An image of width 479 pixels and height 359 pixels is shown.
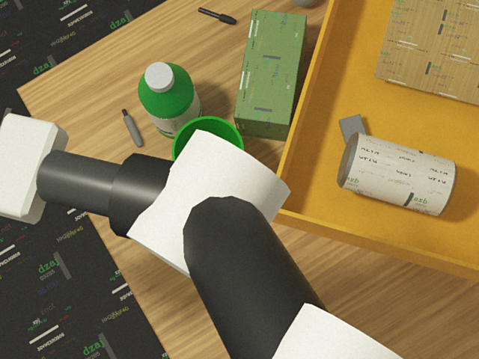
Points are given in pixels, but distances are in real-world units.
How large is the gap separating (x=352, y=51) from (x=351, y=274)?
27.2 cm

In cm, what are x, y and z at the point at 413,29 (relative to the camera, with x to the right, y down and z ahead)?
(19.1, -16.5, 97.8)

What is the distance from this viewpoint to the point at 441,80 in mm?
1020

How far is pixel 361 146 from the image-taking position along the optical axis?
0.975 metres

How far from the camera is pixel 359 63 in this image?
1082mm

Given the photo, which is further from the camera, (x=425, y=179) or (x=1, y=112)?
(x=1, y=112)

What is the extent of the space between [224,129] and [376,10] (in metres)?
0.258

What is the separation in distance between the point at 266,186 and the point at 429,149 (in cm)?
44.2

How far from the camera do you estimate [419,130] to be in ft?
3.471

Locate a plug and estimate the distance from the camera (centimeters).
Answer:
(219, 16), 110.5 centimeters

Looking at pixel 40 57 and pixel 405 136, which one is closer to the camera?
pixel 405 136

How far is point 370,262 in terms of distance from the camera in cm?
103.0

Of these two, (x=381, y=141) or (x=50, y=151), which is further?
(x=381, y=141)

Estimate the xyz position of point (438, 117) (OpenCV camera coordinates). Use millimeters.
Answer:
(237, -75, 1060)

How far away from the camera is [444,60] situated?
3.273 ft

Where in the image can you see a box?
(271, 75)

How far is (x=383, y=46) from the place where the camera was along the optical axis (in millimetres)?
1009

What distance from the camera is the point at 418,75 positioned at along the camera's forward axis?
3.361 ft

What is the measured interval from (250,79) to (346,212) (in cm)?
19.2
